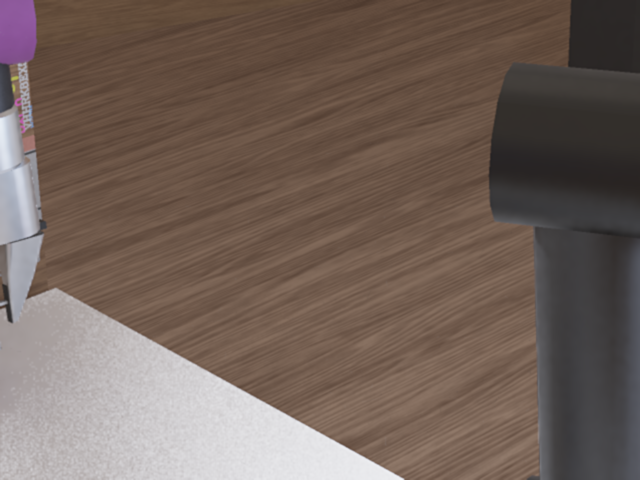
Prompt: Which is closest to the camera between the point at <514, 70> and the point at <39, 238>?
Response: point at <514, 70>

Prompt: Which is closest to the camera between the point at <584, 318> and the point at <181, 238>?
Response: point at <584, 318>

Prompt: Which is closest to the camera between the point at <627, 194> and the point at <172, 234>?
Response: point at <627, 194>

Prompt: Report the depth value at the point at <573, 346>. (Unit: millimeters) Number only.
Response: 1079

Prompt: how far away is the point at <573, 346> from the point at <172, 234>
(Unit: millimeters) Number only.
Response: 2579

